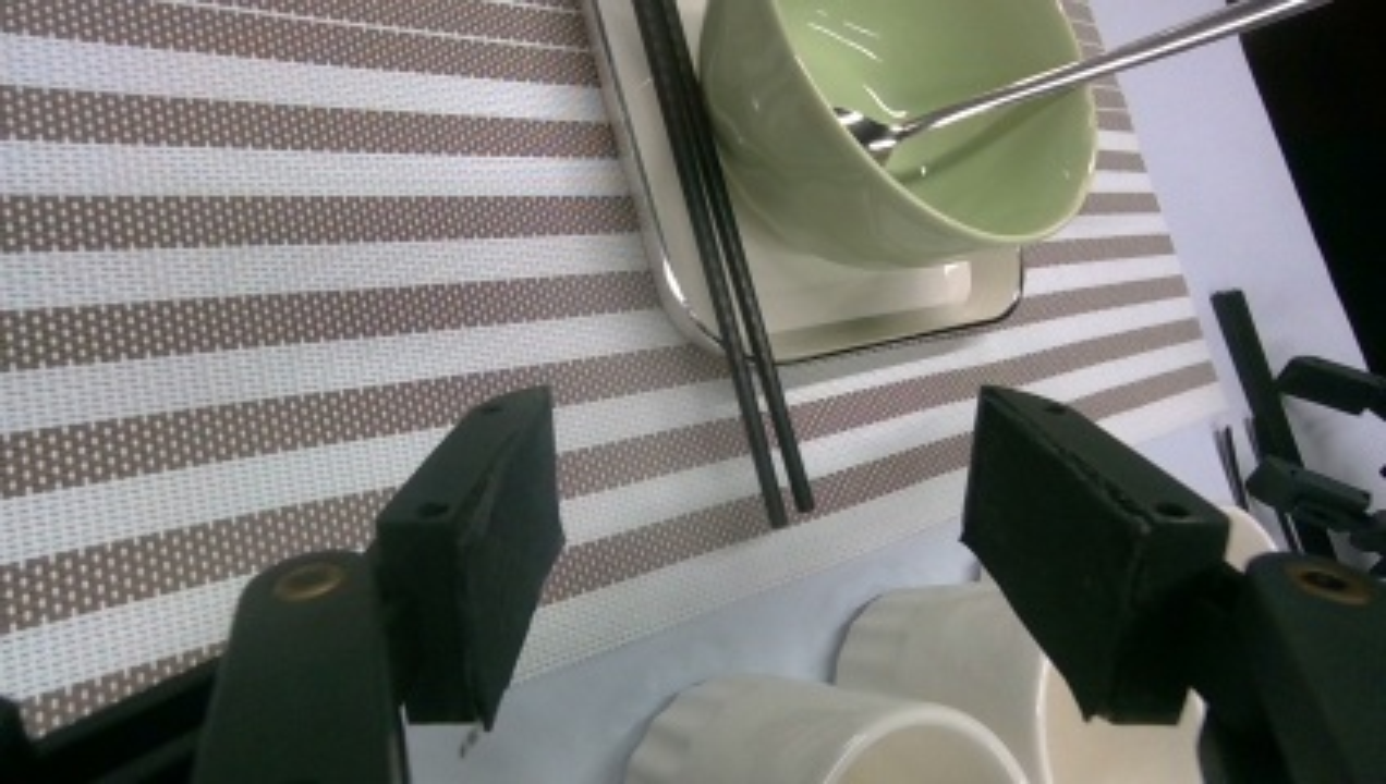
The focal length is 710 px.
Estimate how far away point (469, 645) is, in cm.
7.0
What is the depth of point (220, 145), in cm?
15.2
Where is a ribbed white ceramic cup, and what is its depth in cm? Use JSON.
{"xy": [746, 730], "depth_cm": 13.6}
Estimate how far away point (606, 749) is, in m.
0.16
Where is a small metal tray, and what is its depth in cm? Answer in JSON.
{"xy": [838, 308], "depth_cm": 22.8}
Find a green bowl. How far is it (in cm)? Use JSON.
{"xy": [979, 187], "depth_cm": 22.5}
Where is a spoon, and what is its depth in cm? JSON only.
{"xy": [1132, 57], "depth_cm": 20.8}
